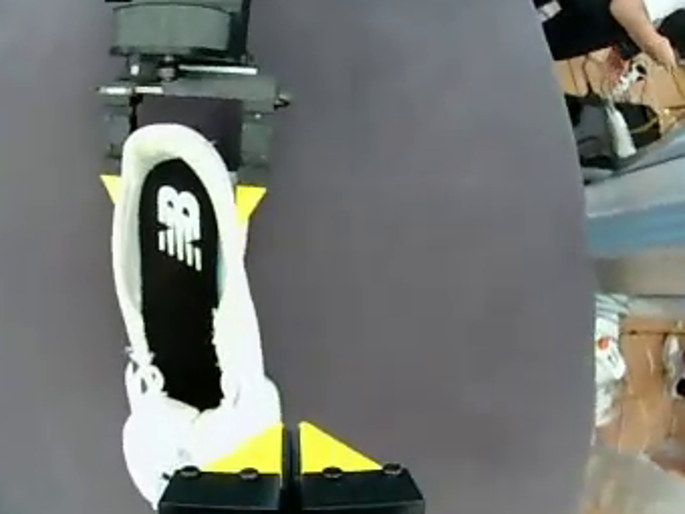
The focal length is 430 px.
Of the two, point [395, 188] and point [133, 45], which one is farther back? point [395, 188]
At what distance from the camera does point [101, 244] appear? 30.0 centimeters
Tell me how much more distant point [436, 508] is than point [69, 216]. 5.5 centimeters
